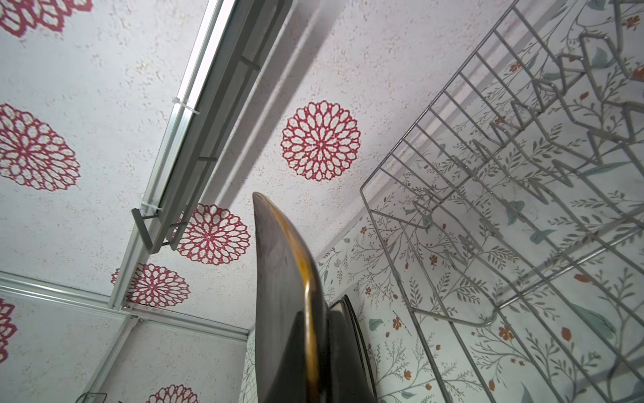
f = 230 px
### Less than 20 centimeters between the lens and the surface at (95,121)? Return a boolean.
False

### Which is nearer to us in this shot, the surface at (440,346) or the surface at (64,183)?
The surface at (440,346)

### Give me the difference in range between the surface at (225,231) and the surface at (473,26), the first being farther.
20.6 centimeters

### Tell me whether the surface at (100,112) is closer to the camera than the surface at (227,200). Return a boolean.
True

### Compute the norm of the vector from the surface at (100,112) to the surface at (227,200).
26.5 centimeters

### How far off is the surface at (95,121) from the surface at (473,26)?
68.6 centimeters

